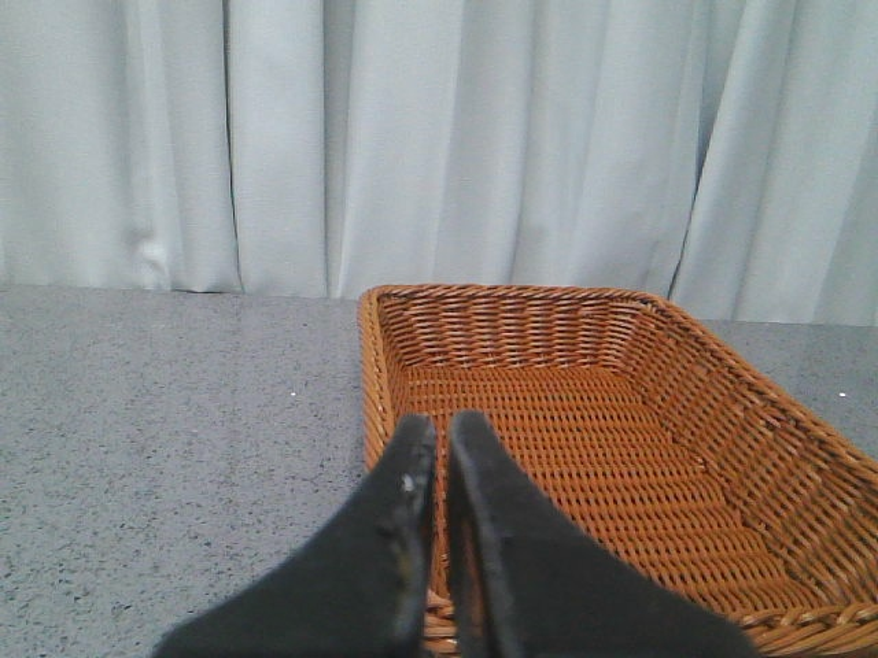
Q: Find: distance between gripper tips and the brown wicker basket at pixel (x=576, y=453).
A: about 313 mm
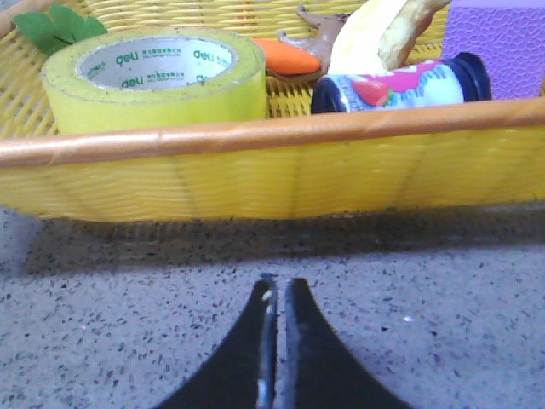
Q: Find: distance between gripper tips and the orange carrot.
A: about 224 mm
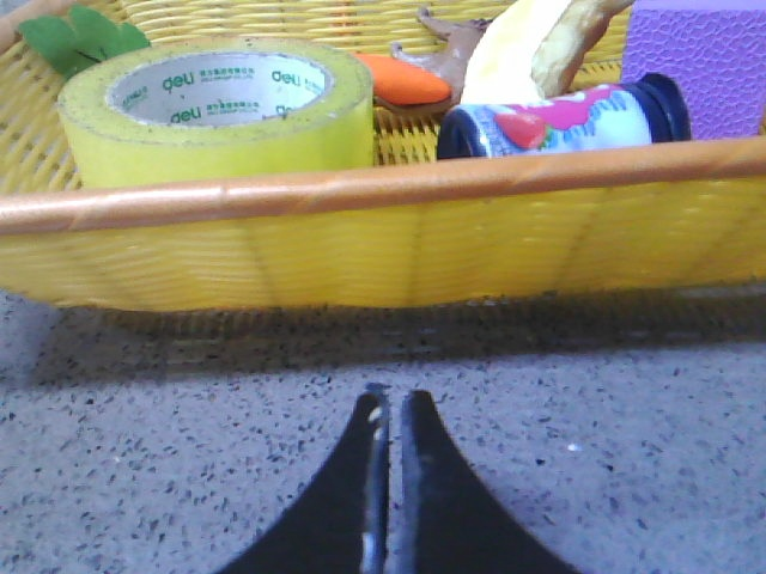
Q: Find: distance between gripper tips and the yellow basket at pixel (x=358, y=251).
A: about 53 mm
